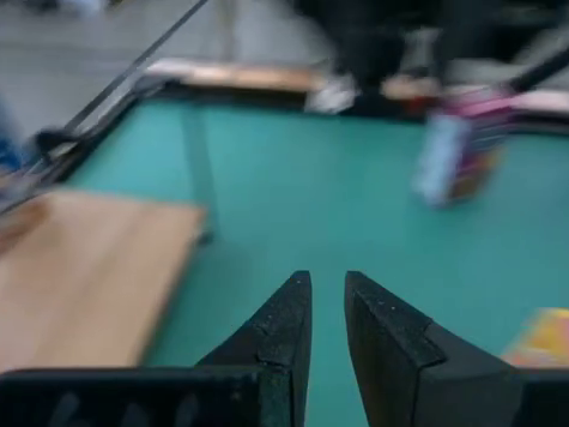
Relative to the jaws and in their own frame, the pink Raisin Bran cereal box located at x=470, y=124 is 0.163 meters right, 0.014 meters up and 0.294 meters forward.
